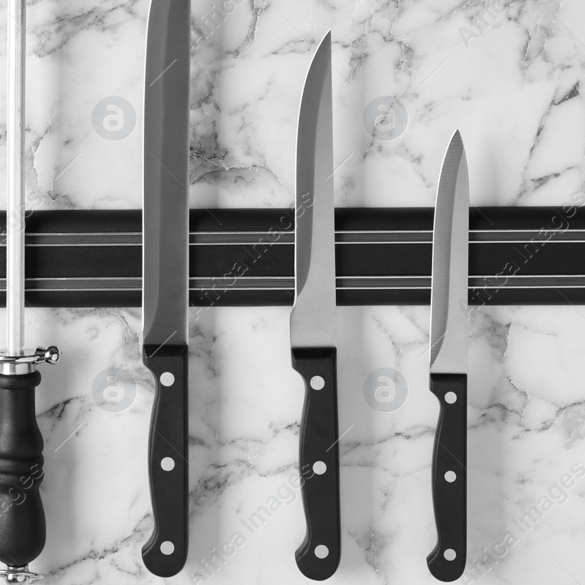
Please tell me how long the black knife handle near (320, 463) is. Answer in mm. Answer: It comes to about 113 millimetres.
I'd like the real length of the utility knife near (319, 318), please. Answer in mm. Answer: It's 267 millimetres long.
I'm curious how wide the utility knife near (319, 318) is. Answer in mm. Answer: Around 21 millimetres, I'd say.
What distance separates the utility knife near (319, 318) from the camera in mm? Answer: Depth: 375 millimetres.
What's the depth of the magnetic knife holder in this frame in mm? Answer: Around 383 millimetres.
